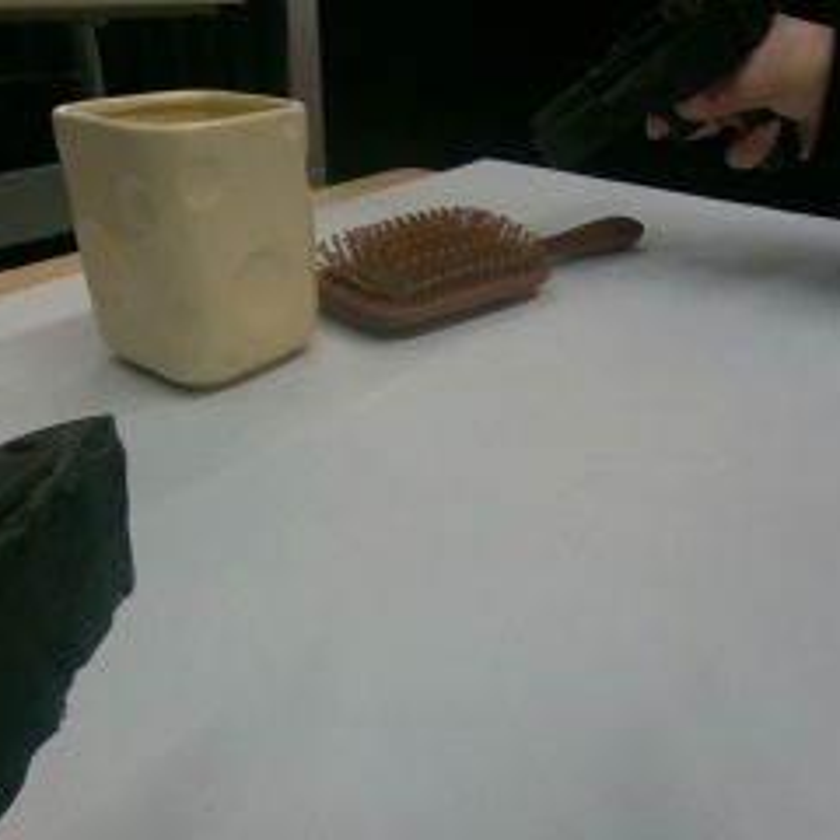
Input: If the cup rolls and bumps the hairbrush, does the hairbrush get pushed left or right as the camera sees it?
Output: Right.
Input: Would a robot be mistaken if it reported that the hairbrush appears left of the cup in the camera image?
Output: Yes.
